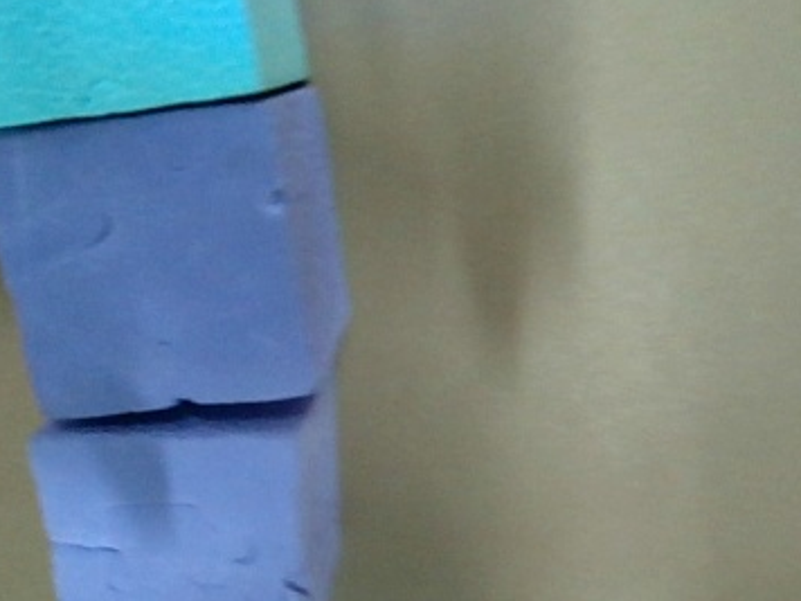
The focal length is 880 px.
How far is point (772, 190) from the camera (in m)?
0.223
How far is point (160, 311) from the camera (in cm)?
17.5
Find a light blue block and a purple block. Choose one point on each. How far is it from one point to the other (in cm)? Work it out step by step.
Light blue block: pixel (61, 1), depth ≈ 14.8 cm
Purple block: pixel (167, 241), depth ≈ 16.9 cm
Gap in the image plane ≈ 3.8 cm
Depth gap = 16.9 - 14.8 = 2.1 cm
Straight-line distance = sqrt(gap in the image plane^2 + depth gap^2) = sqrt(3.8^2 + 2.1^2) = 4.3 cm
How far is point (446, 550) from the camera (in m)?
0.262
